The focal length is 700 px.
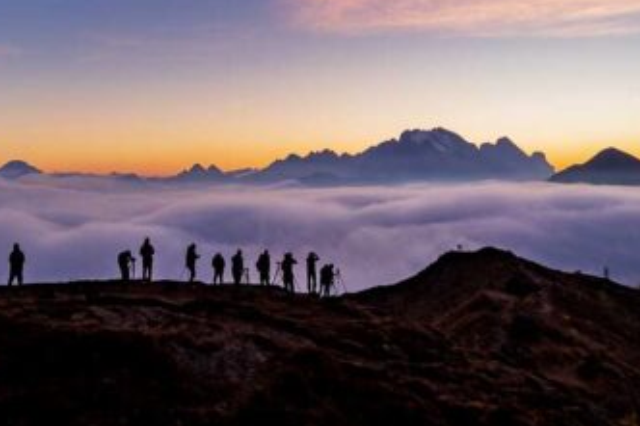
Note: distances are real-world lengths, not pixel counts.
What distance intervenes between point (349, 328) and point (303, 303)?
23.6 feet

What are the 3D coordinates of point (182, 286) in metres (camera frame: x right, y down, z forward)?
(-8.81, 4.71, 43.87)

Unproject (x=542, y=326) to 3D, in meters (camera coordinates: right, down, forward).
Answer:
(14.53, 7.51, 49.59)

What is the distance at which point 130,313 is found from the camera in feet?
107

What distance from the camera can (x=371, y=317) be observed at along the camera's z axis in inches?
1658

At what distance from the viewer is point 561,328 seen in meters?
50.3

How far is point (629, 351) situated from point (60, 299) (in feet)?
129

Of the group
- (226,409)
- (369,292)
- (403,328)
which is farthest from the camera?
(369,292)

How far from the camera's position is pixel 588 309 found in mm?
60088

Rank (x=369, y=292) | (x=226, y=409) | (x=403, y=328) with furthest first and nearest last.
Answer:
(x=369, y=292)
(x=403, y=328)
(x=226, y=409)

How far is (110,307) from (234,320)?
6.07 metres

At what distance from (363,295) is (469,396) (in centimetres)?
4272

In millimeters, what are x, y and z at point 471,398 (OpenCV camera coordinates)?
(6138, 7692, 30870)

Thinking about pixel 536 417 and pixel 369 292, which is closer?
pixel 536 417

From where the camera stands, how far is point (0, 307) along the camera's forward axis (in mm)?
32005

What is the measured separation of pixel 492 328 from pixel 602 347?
7429mm

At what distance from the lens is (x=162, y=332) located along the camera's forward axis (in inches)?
1181

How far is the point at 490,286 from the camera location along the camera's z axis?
64.7m

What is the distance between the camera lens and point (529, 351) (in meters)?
45.9

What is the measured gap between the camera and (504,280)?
6537 centimetres

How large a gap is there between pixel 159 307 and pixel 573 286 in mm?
44916

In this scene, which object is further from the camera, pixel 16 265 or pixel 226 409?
pixel 16 265
